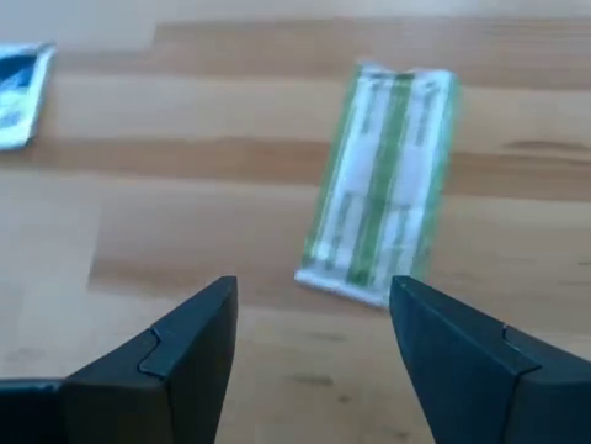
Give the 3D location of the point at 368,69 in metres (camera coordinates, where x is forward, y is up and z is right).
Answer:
(0.160, 0.061, 0.029)

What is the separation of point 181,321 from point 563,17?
18.7 cm

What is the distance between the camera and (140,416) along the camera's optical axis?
49mm

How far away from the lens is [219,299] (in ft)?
0.29

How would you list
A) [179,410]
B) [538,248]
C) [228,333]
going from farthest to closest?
[538,248]
[228,333]
[179,410]

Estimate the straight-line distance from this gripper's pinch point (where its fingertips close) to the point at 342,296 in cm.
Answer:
3.0

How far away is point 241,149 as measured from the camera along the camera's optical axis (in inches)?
6.00

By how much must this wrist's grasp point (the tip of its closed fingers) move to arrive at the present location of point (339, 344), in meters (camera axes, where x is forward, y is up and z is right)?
(0.024, -0.022, 0.008)

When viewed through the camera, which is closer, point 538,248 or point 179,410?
point 179,410

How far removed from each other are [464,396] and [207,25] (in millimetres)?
165

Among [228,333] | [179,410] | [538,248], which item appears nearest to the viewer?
[179,410]

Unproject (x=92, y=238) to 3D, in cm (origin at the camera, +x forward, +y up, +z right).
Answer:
(14.5, -0.6, -7.5)

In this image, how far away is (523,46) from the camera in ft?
0.53

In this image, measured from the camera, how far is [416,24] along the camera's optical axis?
6.50 inches

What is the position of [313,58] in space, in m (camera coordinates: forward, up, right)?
(0.162, 0.066, 0.007)

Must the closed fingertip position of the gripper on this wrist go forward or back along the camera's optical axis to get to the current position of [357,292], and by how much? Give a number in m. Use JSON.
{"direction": "forward", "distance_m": 0.027}

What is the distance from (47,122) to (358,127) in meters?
0.13

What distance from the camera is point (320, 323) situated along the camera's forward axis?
13.5 cm

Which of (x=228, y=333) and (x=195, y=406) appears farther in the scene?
(x=228, y=333)

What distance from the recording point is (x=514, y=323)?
0.13 meters

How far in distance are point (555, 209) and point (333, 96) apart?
0.296 ft

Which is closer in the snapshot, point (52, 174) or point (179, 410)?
point (179, 410)

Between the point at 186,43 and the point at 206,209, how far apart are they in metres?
0.07

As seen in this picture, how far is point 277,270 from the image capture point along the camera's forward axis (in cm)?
14.0

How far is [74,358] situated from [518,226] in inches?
6.32

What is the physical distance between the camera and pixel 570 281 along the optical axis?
0.449 feet

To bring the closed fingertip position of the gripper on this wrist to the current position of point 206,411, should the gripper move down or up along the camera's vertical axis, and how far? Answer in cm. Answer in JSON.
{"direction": "down", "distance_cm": 1.8}
